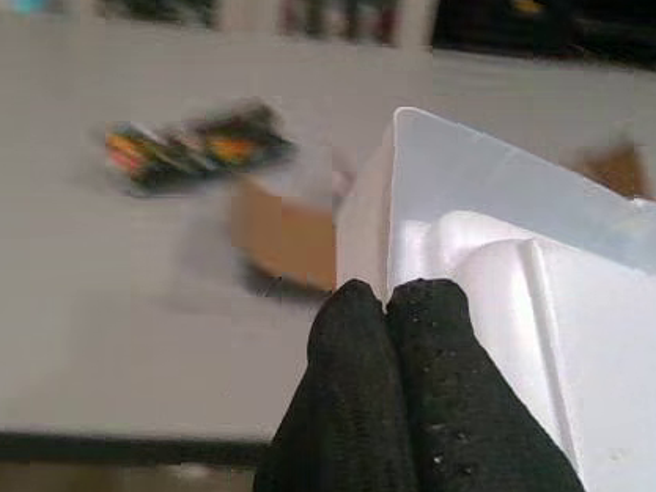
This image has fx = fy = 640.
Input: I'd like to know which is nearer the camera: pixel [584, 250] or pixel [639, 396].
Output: pixel [639, 396]
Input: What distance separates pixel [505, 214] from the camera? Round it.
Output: 6 in
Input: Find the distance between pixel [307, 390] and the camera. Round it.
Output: 3 in
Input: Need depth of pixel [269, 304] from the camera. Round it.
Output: 11 in
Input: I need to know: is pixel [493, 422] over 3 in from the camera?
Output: no
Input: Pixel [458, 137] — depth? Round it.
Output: 6 in
